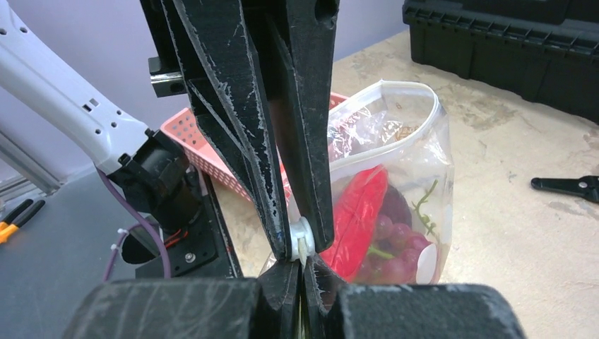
Looking through the camera, the surface at [42, 231] is about 54.3 cm away.
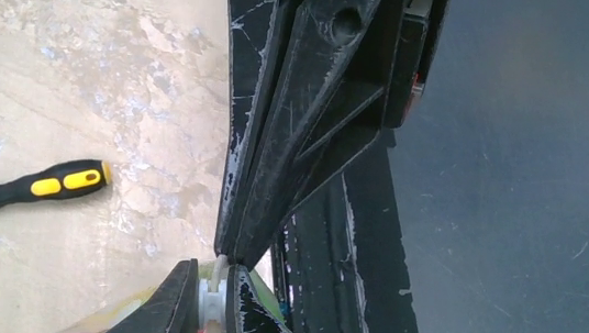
Looking through the camera, the surface at [149, 233] is about 39.3 cm away.
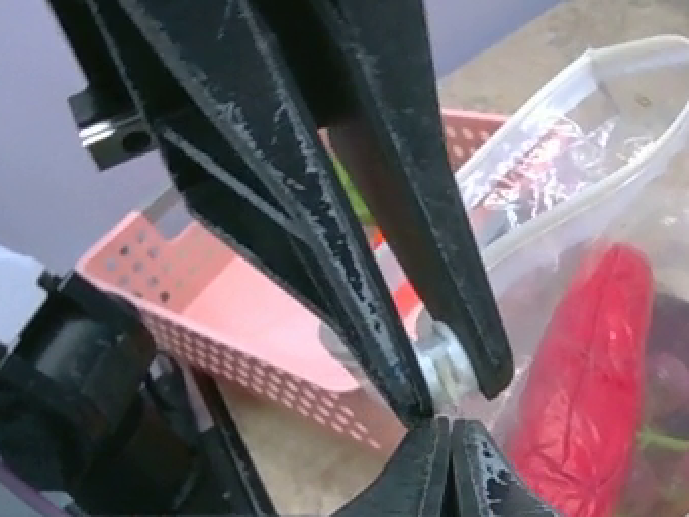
Looking through the camera, the surface at [13, 57] is about 68.0 cm away.
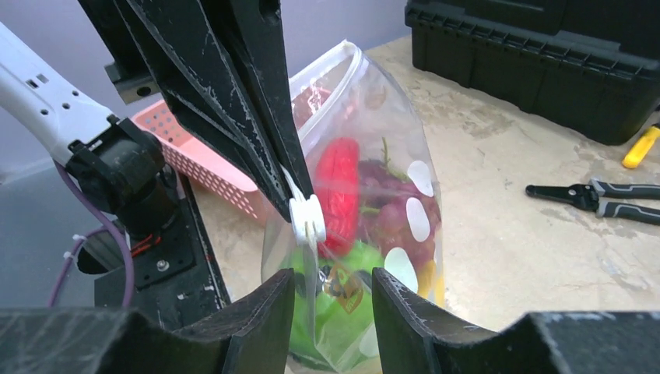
Looking through the camera, the surface at [531, 111] is about 53.0 cm away.
